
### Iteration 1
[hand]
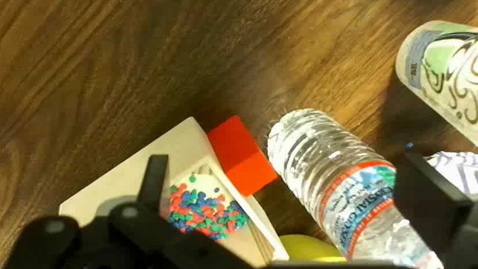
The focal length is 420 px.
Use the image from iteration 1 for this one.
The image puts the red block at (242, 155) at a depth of 11.8 inches.

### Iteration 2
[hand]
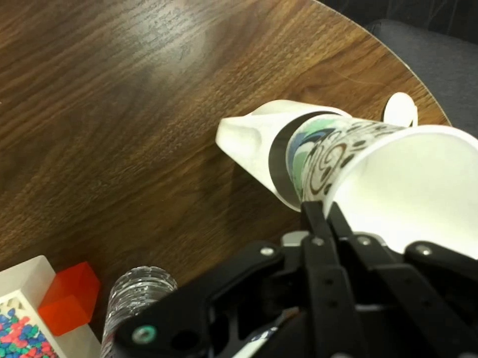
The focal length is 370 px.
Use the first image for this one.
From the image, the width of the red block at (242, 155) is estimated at 1.2 inches.
